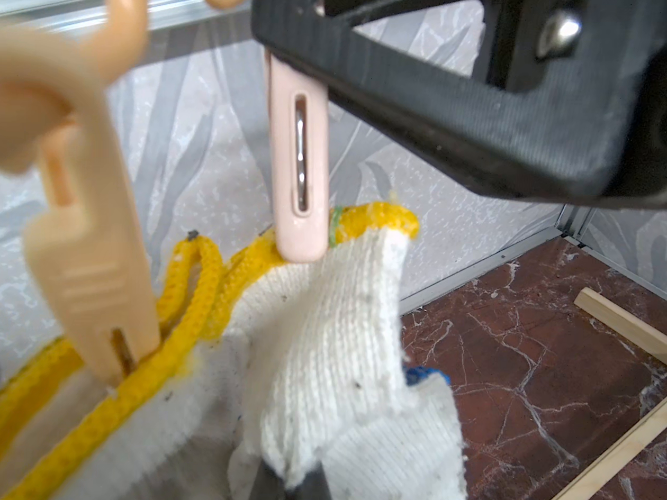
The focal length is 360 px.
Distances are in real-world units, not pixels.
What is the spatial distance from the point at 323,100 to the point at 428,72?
2.6 cm

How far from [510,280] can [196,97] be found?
0.487 m

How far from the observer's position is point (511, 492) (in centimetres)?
35.3

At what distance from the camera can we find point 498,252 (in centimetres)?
60.7

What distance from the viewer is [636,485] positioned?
36.1cm

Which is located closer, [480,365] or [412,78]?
[412,78]

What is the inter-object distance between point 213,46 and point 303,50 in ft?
0.713

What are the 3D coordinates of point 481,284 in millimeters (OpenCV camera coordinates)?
(215, 49, 553)

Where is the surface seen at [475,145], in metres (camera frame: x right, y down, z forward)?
(0.027, -0.019, 0.074)

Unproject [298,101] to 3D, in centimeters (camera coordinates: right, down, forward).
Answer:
(-0.9, -3.4, 9.0)

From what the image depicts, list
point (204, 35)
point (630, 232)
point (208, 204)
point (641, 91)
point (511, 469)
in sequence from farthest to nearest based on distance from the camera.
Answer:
point (630, 232), point (511, 469), point (208, 204), point (204, 35), point (641, 91)

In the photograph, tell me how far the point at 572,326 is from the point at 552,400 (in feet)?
0.378

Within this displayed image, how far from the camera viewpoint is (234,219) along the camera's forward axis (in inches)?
13.40

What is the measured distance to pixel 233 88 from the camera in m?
0.281

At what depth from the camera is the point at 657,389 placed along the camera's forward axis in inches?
16.96

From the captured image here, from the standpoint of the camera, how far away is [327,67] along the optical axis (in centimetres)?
8.0

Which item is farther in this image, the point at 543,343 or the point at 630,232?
the point at 630,232

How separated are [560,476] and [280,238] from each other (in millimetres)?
417

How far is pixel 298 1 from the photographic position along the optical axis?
3.18 inches

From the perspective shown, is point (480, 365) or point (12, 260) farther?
point (480, 365)

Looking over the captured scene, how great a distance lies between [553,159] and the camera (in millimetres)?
69

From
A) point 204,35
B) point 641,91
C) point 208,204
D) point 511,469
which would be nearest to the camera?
point 641,91
